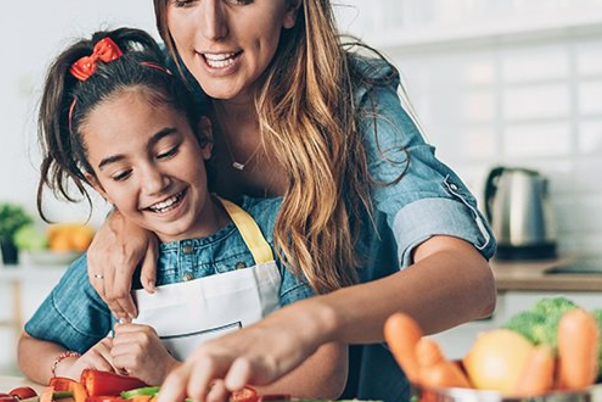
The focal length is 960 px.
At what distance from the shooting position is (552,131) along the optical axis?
10.8ft

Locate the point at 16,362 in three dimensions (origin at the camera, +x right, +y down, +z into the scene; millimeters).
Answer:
(-1295, 735, 4339)

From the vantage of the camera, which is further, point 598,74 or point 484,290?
point 598,74

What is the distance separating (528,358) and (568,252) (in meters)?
2.48

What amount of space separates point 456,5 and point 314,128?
1964mm

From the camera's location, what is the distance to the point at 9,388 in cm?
148

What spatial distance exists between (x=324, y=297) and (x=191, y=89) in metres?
0.72

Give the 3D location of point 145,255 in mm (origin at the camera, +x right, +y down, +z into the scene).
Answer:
(-255, 90, 1571)

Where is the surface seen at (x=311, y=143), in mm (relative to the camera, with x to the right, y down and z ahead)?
(17, -91, 1521)

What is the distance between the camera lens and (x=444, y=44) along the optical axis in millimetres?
3307

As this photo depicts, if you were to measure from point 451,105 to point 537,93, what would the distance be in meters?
0.31

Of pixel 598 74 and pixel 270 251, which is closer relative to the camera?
pixel 270 251

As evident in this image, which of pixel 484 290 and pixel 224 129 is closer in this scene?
pixel 484 290

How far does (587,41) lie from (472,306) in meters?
2.14

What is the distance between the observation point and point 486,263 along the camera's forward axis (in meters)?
1.36

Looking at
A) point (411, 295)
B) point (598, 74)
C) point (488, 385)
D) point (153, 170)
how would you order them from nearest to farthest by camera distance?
1. point (488, 385)
2. point (411, 295)
3. point (153, 170)
4. point (598, 74)

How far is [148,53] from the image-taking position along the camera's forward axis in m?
1.67

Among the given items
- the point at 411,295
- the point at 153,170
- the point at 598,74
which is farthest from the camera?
the point at 598,74

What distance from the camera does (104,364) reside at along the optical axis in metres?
1.38

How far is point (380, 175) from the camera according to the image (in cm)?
149

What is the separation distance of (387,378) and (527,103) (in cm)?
195

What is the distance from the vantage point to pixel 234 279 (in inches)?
60.2

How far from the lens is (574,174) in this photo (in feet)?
10.7
